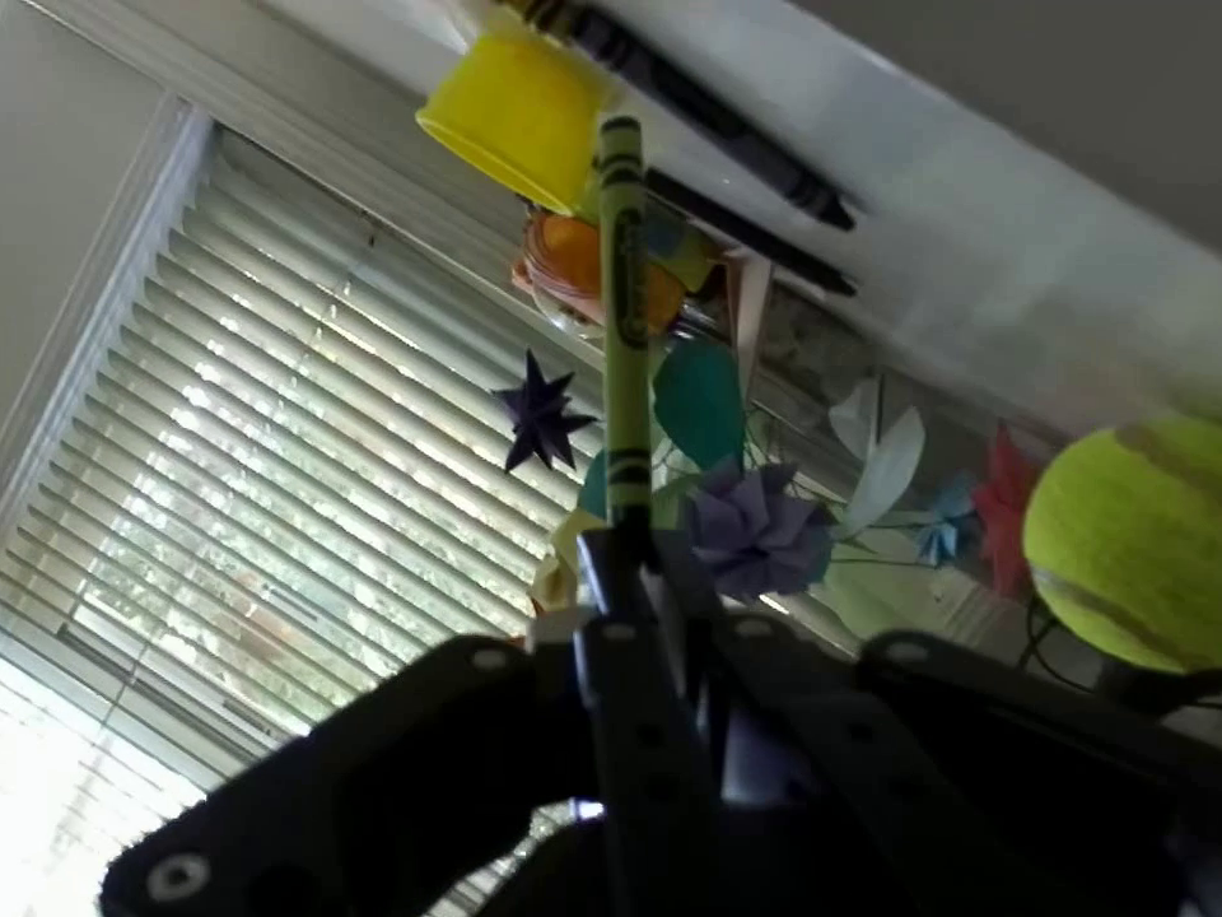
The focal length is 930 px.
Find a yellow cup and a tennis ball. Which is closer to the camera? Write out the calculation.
Yellow cup: pixel (516, 122), depth ≈ 27.7 cm
Tennis ball: pixel (1158, 540), depth ≈ 21.8 cm
Depths: 21.8 < 27.7
Answer: tennis ball
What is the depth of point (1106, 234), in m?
0.17
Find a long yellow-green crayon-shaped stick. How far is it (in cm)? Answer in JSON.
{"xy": [625, 317], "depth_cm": 17.5}
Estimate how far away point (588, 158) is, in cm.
29.0
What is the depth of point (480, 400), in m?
0.64
